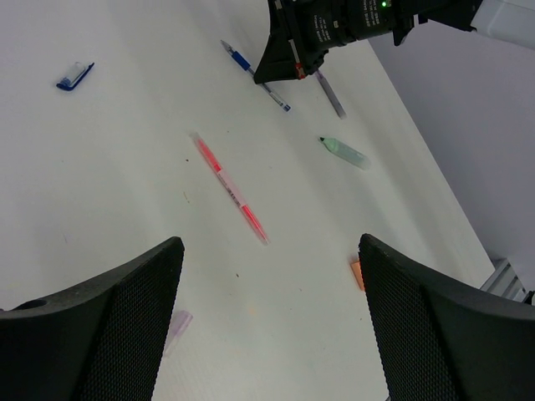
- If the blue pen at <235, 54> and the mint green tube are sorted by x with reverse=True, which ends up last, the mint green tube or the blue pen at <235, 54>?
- The blue pen
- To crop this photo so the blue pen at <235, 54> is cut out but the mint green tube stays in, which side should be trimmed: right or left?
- Left
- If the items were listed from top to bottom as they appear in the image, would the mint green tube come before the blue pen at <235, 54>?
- No
